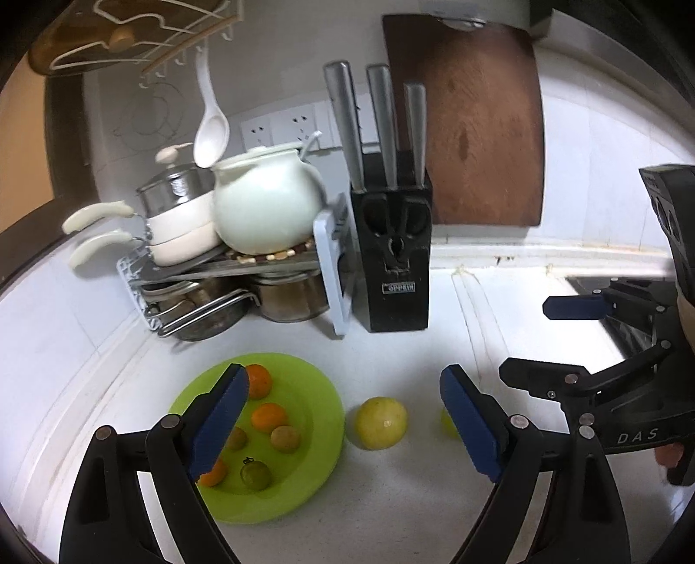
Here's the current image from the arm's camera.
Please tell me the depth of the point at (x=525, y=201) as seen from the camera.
0.375 m.
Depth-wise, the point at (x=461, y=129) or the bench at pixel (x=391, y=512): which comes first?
The bench at pixel (x=391, y=512).
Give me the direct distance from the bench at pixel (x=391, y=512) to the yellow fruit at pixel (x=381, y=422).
0.087 m.
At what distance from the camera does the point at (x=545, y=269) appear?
0.440 m.
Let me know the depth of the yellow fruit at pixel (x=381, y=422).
0.210 m.
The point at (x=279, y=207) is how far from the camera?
0.281 m.
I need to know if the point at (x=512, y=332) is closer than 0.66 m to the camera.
Yes.
